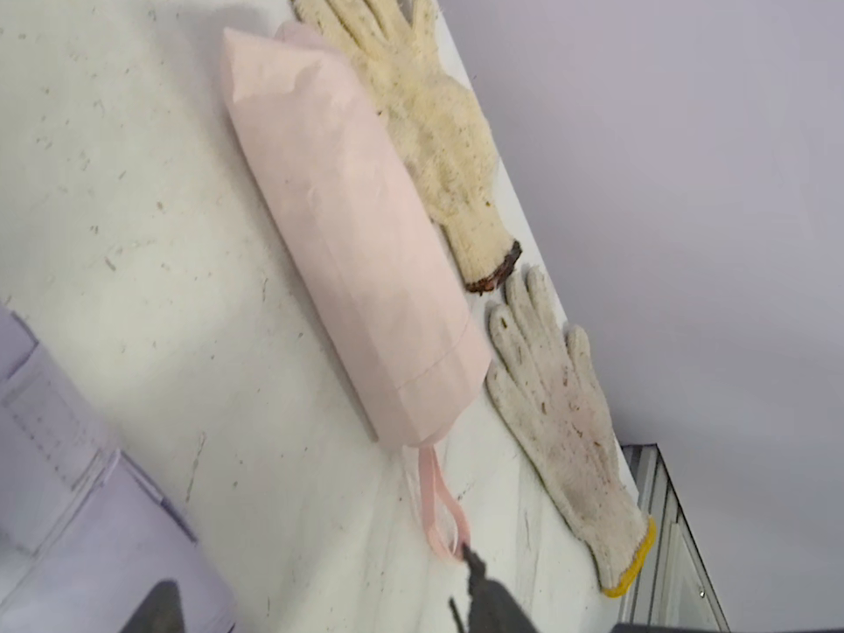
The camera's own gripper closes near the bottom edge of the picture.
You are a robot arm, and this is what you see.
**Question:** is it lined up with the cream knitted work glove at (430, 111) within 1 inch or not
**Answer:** no

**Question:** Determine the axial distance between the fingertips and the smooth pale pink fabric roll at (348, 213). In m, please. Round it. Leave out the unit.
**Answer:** 0.16

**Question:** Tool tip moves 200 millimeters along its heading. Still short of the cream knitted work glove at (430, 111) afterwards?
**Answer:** yes

